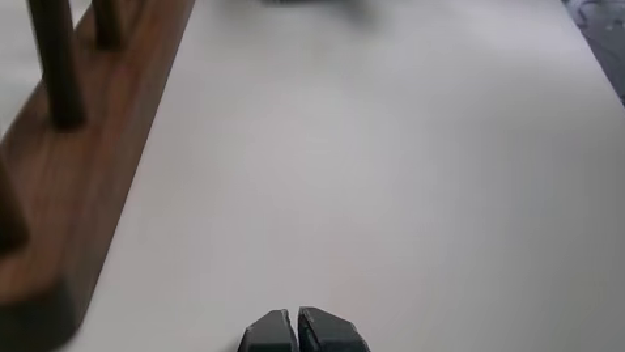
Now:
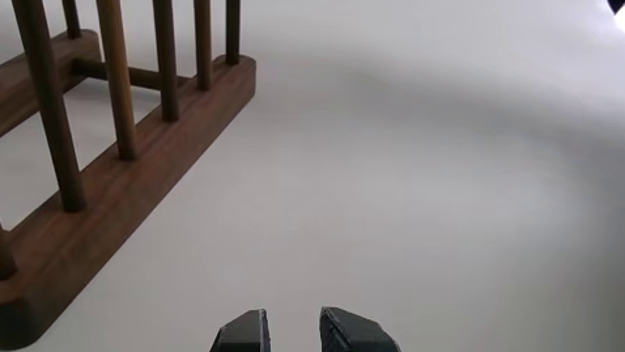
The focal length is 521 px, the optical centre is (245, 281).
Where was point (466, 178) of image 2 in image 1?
[331, 51]
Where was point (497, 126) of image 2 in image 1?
out of view
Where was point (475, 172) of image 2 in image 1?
[342, 43]
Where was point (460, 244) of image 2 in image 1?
[322, 130]
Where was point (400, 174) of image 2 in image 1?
[251, 48]
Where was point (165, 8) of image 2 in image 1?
out of view
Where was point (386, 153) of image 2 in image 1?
[234, 23]
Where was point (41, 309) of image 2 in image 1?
moved
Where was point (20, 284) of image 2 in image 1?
moved
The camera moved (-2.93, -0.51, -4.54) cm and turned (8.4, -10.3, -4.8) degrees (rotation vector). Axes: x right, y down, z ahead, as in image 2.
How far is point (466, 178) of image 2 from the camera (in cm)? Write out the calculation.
Same point in image 1: (331, 51)
Lens distortion: small
Without the rotation = (331, 51) rotated by (-8.4, 10.3, 4.8) degrees = (440, 140)
Parallax in y = 140 − 178 = -38 px
Pixels from centre = 140 − 281 = -141 px
Depth = (focal length × move down − pixels from centre × move ahead) ÷ parallax = (521 × (-0.51) − (-141) × (-4.54)) ÷ (-38) = (-265.71 − 640.14) ÷ (-38) = -905.85 ÷ (-38) = 23.8 cm
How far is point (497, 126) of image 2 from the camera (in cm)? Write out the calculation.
Same point in image 1: out of view, so can't triangulate
Estimated depth ≈ 27.5 cm
